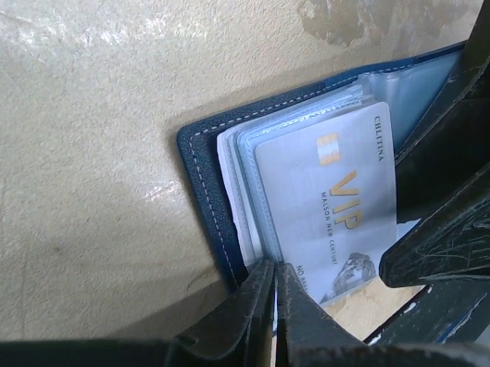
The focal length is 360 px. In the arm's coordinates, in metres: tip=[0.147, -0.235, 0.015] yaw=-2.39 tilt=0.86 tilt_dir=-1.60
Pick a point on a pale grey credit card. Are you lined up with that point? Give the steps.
Pale grey credit card: at (327, 173)
Spot straight below the gripper: (265, 264)
Offset right in the image ~ 0.014 m
Offset up in the image ~ 0.039 m
Image right, in the arm's axes = (cos(yaw), sin(yaw)) = (cos(-2.39), sin(-2.39)) = (-0.731, -0.683)
Image up, in the arm's axes = (-sin(yaw), cos(yaw)) = (0.683, -0.731)
Move = offset right * image right + offset up * image up = 0.014 * (-0.731, -0.683) + 0.039 * (0.683, -0.731) = (0.016, -0.038) m
Target = tip + move = (0.147, -0.235) + (0.016, -0.038) = (0.163, -0.273) m
Length of the move = sqrt(0.016**2 + (-0.038)**2) = 0.041 m
Lined up (within 0.02 m)? 0.041 >= 0.02, so no
